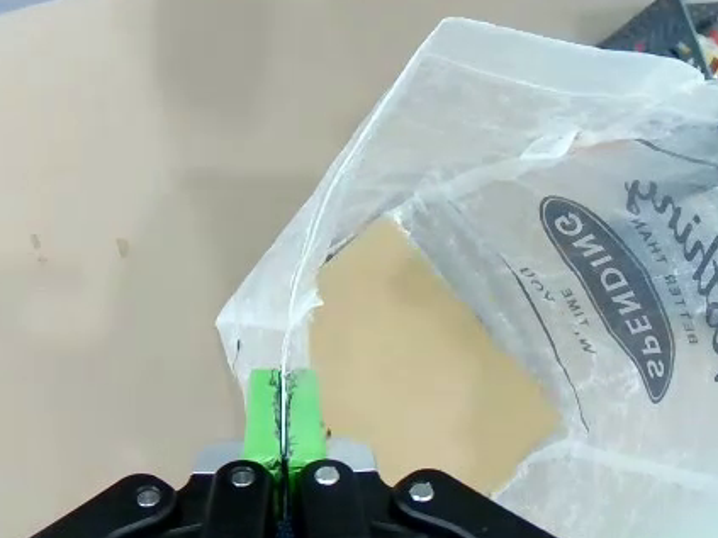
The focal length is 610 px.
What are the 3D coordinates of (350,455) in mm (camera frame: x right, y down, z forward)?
(-1, 37, 117)

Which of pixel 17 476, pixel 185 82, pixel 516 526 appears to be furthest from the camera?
pixel 185 82

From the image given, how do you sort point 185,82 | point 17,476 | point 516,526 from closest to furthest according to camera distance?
point 516,526, point 17,476, point 185,82

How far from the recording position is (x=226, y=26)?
0.428 metres

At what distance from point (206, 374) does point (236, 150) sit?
15.8 centimetres

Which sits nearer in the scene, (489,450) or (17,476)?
(17,476)

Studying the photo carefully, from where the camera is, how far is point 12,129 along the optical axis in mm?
373

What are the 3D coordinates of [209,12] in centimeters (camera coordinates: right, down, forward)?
(-11.1, -19.4, 42.5)

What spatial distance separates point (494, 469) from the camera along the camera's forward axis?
17.49 inches

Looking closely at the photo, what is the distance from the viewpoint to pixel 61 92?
0.386 m

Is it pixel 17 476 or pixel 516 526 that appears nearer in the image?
pixel 516 526

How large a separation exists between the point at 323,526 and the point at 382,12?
45.1 centimetres

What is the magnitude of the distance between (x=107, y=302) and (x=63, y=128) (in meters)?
0.127

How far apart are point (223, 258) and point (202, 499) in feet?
1.045

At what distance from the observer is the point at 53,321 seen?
1.219 feet

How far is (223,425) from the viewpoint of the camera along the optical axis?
39.8 cm

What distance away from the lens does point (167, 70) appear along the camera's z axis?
411 mm

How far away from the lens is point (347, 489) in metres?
0.102

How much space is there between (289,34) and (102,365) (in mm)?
278

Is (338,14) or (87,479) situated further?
(338,14)

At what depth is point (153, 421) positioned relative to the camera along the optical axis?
385mm

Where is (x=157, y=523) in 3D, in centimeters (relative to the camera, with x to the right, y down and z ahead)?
(-3.4, 4.3, 9.4)

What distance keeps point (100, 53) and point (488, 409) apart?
0.392 meters
